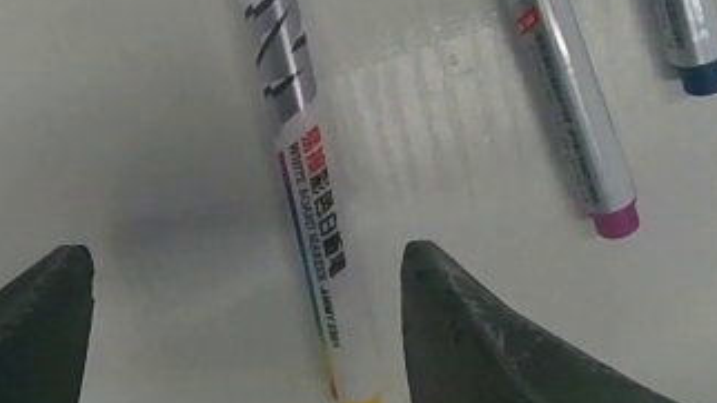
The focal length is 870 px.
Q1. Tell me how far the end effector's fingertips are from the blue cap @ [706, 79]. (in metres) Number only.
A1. 0.094

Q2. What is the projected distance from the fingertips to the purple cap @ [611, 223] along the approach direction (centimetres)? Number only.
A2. 1.8

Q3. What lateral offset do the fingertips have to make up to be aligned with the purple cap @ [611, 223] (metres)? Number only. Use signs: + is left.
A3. -0.071

